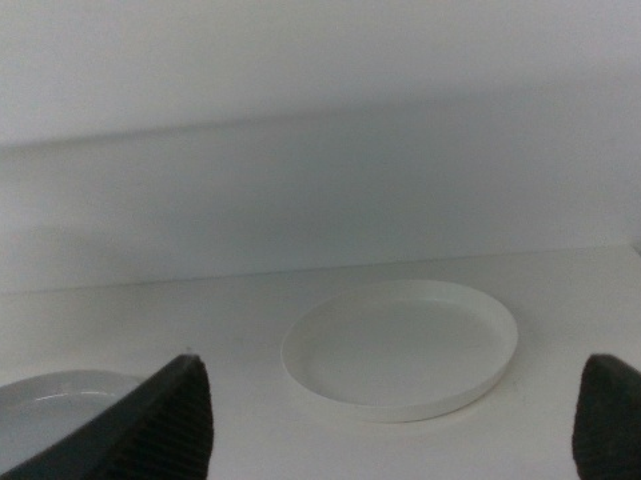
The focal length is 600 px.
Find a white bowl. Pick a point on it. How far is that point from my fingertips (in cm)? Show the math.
Where the fingertips would meet: pixel (390, 405), depth ≈ 11.9 cm
White bowl: pixel (401, 350), depth ≈ 47.8 cm
Ahead = object depth - fingertip depth = 47.8 - 11.9 = 35.9 cm
Right of the fingertips ≈ 3.1 cm
Down from the fingertips ≈ 5.3 cm
Distance = sqrt(ahead^2 + right^2 + down^2) = sqrt(35.9^2 + 3.1^2 + 5.3^2) = 36.4 cm
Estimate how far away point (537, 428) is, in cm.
38.0
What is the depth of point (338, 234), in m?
0.643
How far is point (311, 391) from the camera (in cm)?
41.6
